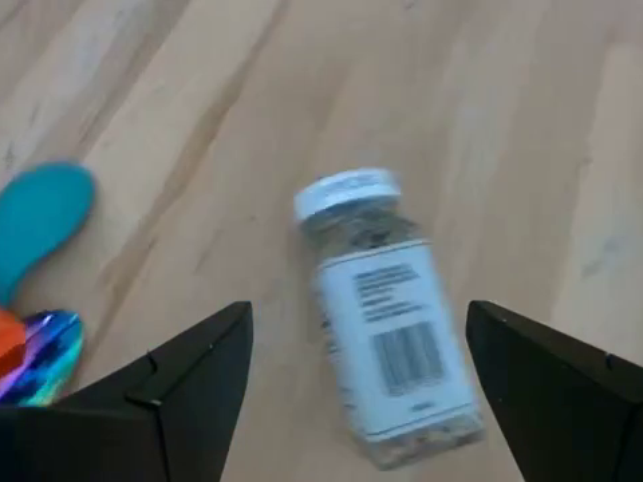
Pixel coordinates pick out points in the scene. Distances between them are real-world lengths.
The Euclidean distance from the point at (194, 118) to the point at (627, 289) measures 23.7 centimetres.
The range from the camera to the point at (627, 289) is 22.3 centimetres.
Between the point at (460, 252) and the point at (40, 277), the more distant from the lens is the point at (460, 252).
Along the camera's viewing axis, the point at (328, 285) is 15.5 centimetres out.
